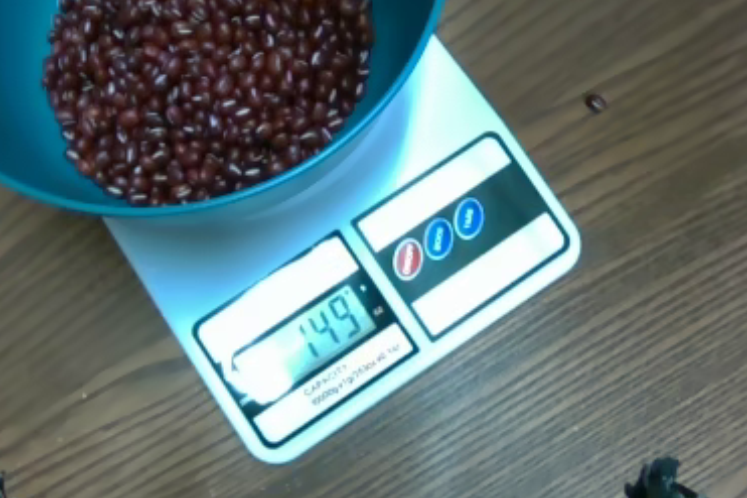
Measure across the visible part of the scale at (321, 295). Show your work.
True size ≈ 15.3 cm
Opposite edges: (184, 350), (514, 138)
Apparent size = √((514 - 184)² + (350 - 138)²) = 392 px
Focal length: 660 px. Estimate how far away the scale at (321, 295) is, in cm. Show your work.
Distance = focal length · true size / apparent size = 660 · 15.3 / 392 = 25.8 cm
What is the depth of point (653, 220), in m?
0.271
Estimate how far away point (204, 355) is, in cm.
24.6
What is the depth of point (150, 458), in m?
0.259
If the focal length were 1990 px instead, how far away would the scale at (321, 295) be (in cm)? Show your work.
Distance = focal length · true size / apparent size = 1990 · 15.3 / 392 = 77.7 cm
